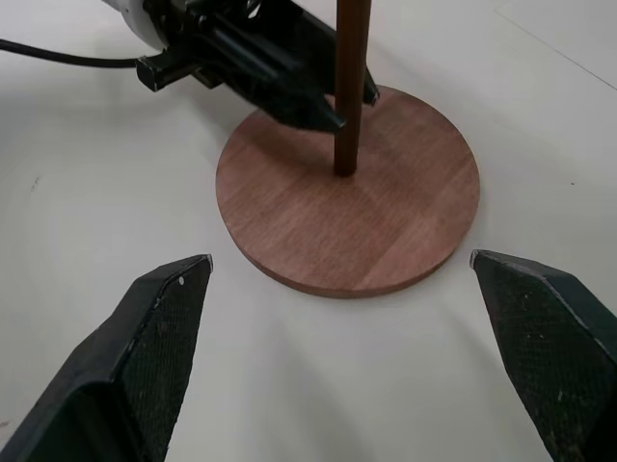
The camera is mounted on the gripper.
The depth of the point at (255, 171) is 210 mm.
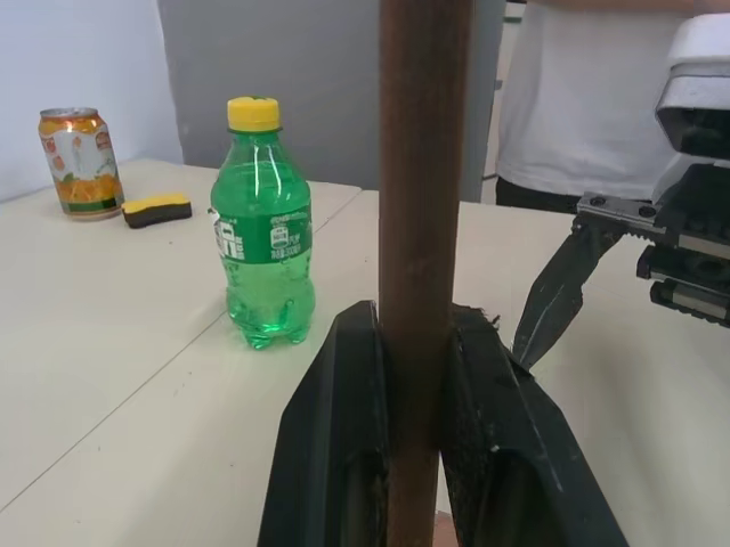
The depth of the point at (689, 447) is 235 mm.
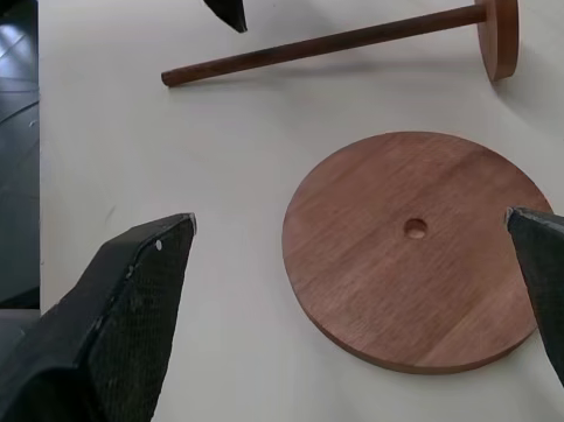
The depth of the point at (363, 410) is 202 mm.
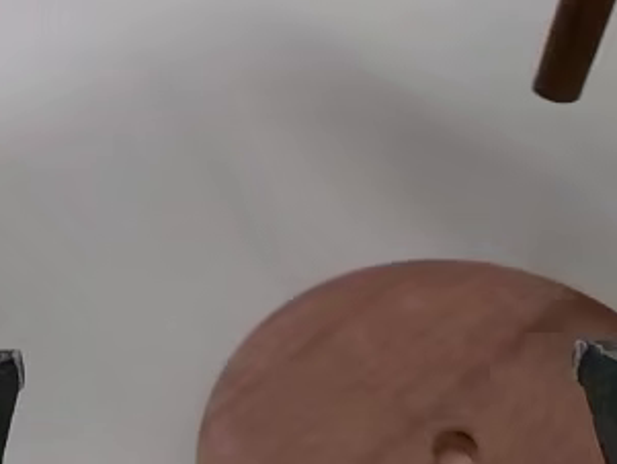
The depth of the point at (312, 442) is 222 mm.
